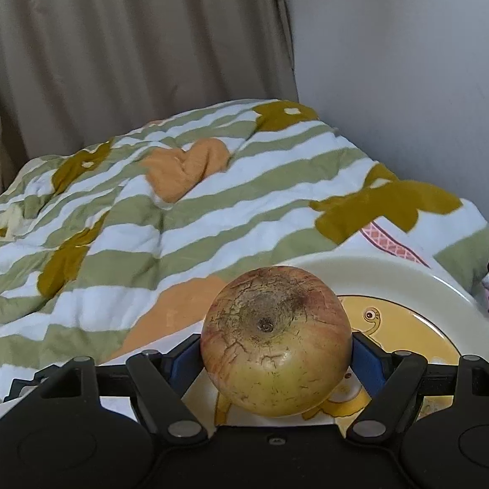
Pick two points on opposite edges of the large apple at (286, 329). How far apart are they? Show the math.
True size ~ 6.4 cm
Endpoints: (226, 396), (326, 286)
Size in pixels = sqrt((326 - 226)**2 + (396 - 286)**2) = 149 px
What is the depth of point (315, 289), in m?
0.14
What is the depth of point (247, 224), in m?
0.54
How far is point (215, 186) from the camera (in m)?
0.66
